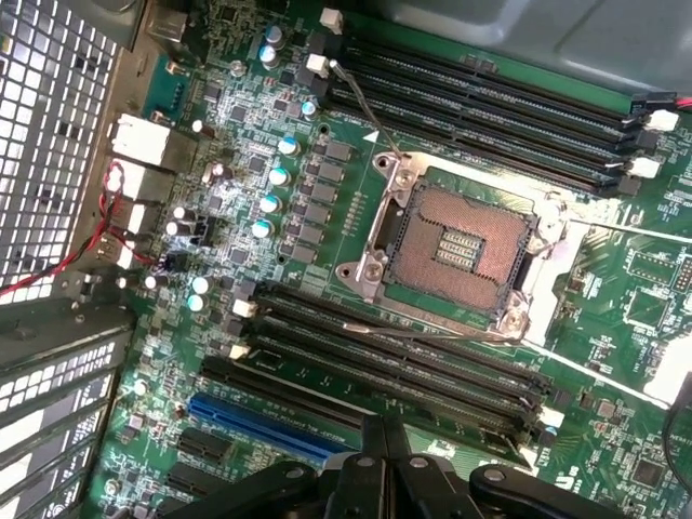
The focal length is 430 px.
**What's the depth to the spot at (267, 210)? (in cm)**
20.4

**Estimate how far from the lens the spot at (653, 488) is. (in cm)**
20.3

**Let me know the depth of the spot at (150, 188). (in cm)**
19.8

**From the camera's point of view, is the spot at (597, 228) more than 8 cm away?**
Yep

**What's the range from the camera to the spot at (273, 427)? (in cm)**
21.3

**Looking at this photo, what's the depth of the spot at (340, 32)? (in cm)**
19.1

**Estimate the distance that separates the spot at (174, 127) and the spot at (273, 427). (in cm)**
15.9

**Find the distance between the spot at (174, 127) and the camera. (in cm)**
21.3

